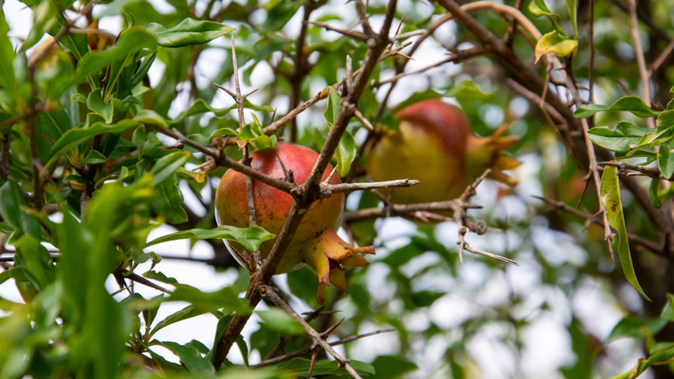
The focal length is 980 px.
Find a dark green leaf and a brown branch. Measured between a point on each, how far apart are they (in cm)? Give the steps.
Dark green leaf: pixel (222, 233), depth ≈ 48.4 cm
Brown branch: pixel (311, 349), depth ≈ 49.7 cm
Gap across the image ≈ 7.4 cm
Depth gap = 49.7 − 48.4 = 1.3 cm
Total distance = √(gap across the image² + depth gap²) = √(7.4² + 1.3²) = 7.5 cm
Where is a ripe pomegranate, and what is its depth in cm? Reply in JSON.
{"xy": [278, 207], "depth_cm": 52.6}
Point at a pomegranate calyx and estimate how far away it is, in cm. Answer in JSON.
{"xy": [333, 260], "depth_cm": 54.4}
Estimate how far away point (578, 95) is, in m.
0.597
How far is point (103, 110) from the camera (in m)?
0.496
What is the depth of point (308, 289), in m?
0.703
